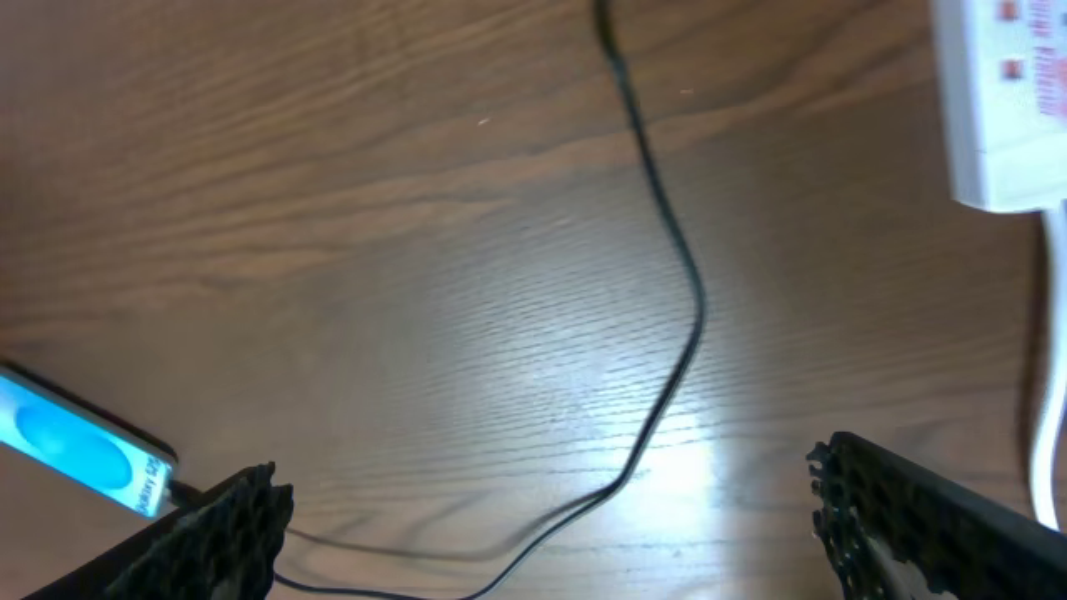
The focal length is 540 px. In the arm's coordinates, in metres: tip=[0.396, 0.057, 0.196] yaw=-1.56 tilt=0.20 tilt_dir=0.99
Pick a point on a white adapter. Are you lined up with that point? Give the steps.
White adapter: pixel (1002, 35)
Spot straight below the gripper: (594, 244)
Offset right in the image ≈ 0.154 m
Offset up in the image ≈ 0.095 m
Image right, in the arm's axes = (cos(yaw), sin(yaw)) = (cos(-1.56), sin(-1.56)) = (0.011, -1.000)
Image up, in the arm's axes = (-sin(yaw), cos(yaw)) = (1.000, 0.011)
Move = offset right * image right + offset up * image up = 0.154 * (0.011, -1.000) + 0.095 * (1.000, 0.011) = (0.097, -0.153) m
Goal = tip + move = (0.396, 0.057) + (0.097, -0.153) = (0.493, -0.096) m
Distance to move = sqrt(0.097^2 + (-0.153)^2) = 0.181 m
Lined up (within 0.02 m)? 0.181 >= 0.02, so no
